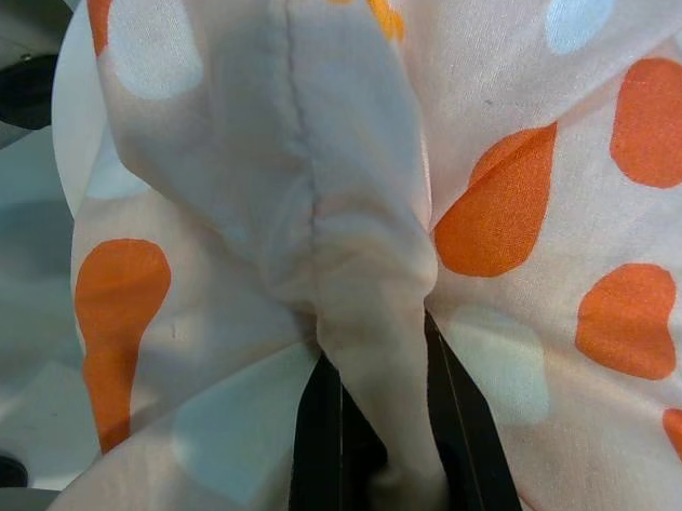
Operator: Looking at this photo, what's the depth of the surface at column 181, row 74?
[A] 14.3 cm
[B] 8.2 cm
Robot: B
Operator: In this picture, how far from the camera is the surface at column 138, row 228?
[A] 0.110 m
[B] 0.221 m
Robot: A
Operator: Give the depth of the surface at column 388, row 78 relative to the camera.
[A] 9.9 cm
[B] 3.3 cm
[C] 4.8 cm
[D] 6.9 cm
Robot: D
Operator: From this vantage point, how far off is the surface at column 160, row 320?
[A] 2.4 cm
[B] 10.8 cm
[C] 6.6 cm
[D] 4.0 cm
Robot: B
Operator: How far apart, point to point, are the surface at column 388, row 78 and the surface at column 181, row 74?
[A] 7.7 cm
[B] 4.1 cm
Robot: B
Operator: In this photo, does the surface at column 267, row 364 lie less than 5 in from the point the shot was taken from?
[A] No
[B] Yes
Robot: B
